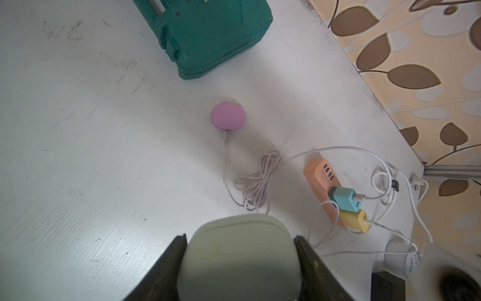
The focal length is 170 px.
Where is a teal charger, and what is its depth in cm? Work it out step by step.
Position in the image: (341, 195)
Edges: (342, 210), (346, 187)
Size in pixels = sqrt((346 - 342)^2 + (210 - 187)^2) = 23 px
Real size ≈ 4.5 cm
Depth = focal length * real size / size in pixels = 170 * 4.5 / 23 = 33.3 cm
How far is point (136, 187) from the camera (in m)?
0.237
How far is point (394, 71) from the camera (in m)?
0.469
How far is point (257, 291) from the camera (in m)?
0.068
